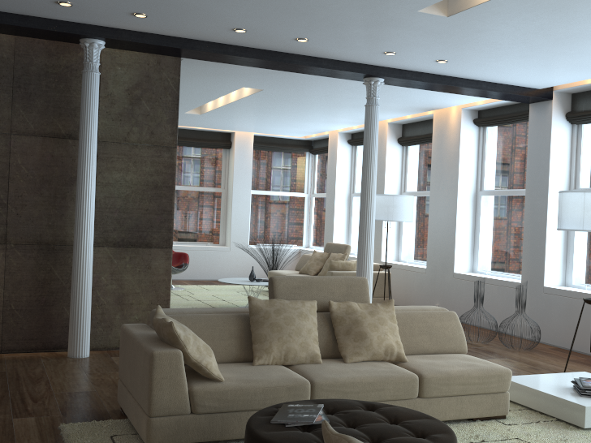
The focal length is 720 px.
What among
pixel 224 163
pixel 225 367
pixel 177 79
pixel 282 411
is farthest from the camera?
pixel 224 163

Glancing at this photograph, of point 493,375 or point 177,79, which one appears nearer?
point 493,375

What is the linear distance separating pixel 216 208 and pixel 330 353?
9937 millimetres

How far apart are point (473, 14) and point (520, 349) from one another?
411 centimetres

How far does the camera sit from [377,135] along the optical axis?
25.4ft

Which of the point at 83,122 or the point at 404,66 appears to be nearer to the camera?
the point at 83,122

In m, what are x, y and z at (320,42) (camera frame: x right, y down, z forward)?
(0.23, -1.66, 6.67)

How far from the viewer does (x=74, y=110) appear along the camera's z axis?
6.78 meters

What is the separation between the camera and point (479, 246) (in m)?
10.2

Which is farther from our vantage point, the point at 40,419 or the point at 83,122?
the point at 83,122

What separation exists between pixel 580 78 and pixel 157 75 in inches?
175

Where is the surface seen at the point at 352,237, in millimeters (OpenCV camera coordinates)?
(1092, 302, 13726)

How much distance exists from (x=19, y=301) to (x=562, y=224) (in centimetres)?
505

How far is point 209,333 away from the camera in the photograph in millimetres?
4781

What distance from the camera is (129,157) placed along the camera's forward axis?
6.99 meters

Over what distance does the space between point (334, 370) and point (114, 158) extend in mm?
3404

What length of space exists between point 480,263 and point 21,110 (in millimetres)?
6439

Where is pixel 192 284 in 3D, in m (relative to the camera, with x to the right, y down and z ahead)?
(-1.92, 1.17, 13.47)

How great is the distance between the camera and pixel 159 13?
233 inches

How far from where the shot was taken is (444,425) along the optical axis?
365cm

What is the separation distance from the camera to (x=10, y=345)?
6.62m

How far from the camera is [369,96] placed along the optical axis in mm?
7719

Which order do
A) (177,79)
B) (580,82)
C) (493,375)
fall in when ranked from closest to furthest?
(493,375) < (177,79) < (580,82)
